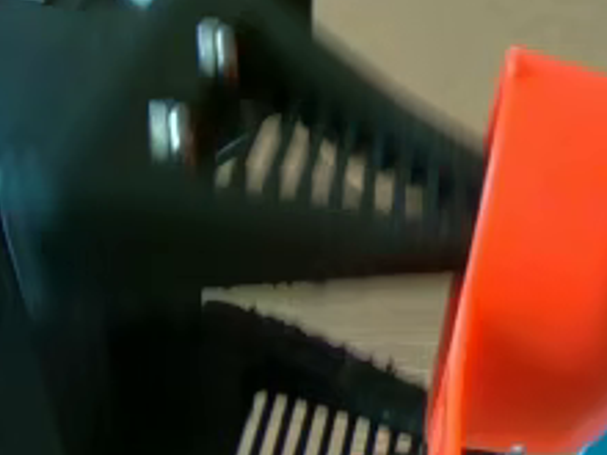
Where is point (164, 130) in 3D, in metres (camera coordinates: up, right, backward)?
(0.013, -0.018, -0.124)

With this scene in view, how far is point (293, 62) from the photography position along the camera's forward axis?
141 mm

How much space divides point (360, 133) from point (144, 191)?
36 mm

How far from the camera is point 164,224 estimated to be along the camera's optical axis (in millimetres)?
117

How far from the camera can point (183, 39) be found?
0.444 feet

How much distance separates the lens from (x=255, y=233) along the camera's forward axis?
119mm

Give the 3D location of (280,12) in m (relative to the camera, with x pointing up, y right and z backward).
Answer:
(0.034, -0.003, -0.144)

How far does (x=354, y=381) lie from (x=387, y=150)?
0.259 ft

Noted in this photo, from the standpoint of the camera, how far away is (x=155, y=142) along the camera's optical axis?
4.80 inches

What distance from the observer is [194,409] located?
191 millimetres

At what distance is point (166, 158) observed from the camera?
120 mm

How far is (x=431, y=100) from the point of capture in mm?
766

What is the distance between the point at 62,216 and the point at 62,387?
1.50 inches

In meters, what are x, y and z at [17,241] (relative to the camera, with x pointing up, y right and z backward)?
(-0.002, -0.033, -0.114)

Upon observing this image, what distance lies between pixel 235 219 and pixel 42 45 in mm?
40

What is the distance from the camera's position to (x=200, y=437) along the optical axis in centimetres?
18.9
